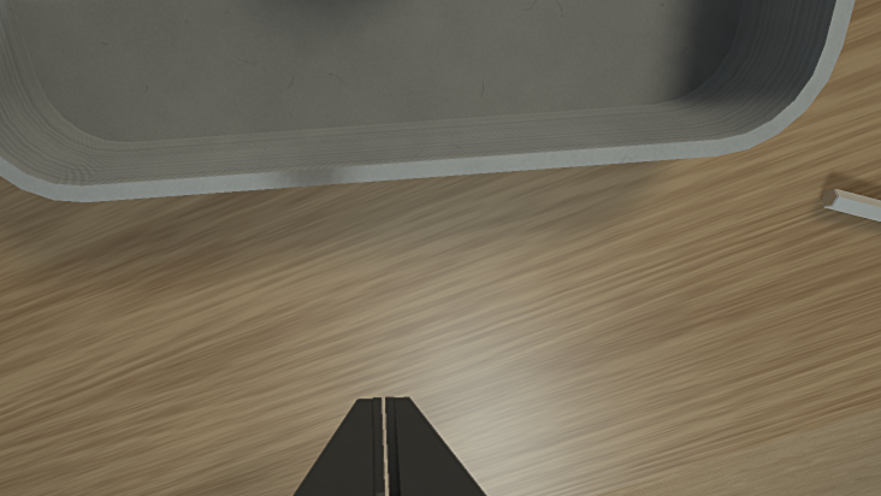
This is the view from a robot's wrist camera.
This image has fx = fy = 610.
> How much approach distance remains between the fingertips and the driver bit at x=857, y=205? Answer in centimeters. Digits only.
7.9
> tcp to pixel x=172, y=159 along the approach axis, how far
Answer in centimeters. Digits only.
5.5
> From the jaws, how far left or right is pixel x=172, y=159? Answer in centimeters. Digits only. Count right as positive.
-6.0
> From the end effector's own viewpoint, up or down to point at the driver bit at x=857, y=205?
up
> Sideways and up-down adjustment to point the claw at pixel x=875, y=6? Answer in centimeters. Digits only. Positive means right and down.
(15.6, -8.7)
